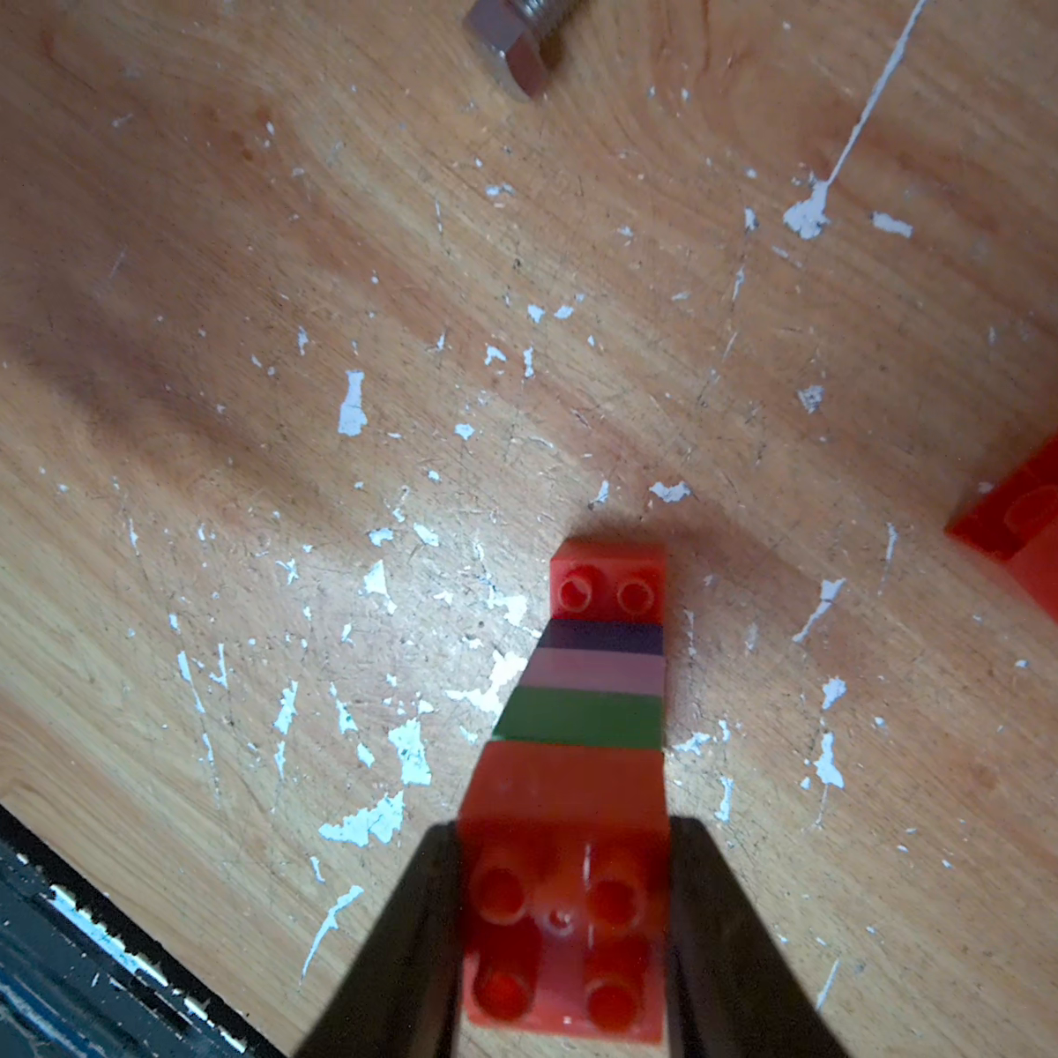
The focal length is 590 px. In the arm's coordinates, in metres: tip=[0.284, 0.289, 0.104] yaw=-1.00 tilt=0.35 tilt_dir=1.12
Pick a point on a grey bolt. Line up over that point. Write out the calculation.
Grey bolt: at (516, 41)
Spot straight below the gripper: (570, 855)
Offset right in the image ≈ -0.027 m
Offset up in the image ≈ 0.147 m
Image right, in the arm's axes = (cos(yaw), sin(yaw)) = (cos(-1.00), sin(-1.00)) = (0.540, -0.841)
Image up, in the arm's axes = (-sin(yaw), cos(yaw)) = (0.841, 0.540)
Move = offset right · image right + offset up · image up = -0.027 · (0.540, -0.841) + 0.147 · (0.841, 0.540) = (0.109, 0.102) m
Goal = tip + move = (0.284, 0.289) + (0.109, 0.102) = (0.393, 0.391) m
Length of the move = √(0.109² + 0.102²) = 0.149 m
Lined up to begin with (within 0.02 m)? 0.149 ≥ 0.02, so no
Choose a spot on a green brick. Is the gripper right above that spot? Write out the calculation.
Green brick: at (562, 718)
Spot straight below the gripper: (570, 855)
Offset right in the image ≈ -0.005 m
Offset up in the image ≈ 0.013 m
Image right, in the arm's axes = (cos(yaw), sin(yaw)) = (cos(-1.00), sin(-1.00)) = (0.540, -0.841)
Image up, in the arm's axes = (-sin(yaw), cos(yaw)) = (0.841, 0.540)
Move = offset right · image right + offset up · image up = -0.005 · (0.540, -0.841) + 0.013 · (0.841, 0.540) = (0.008, 0.011) m
Goal = tip + move = (0.284, 0.289) + (0.008, 0.011) = (0.292, 0.300) m
Length of the move = √(0.008² + 0.011²) = 0.014 m
Lined up (within 0.02 m)? 0.014 < 0.02, so yes
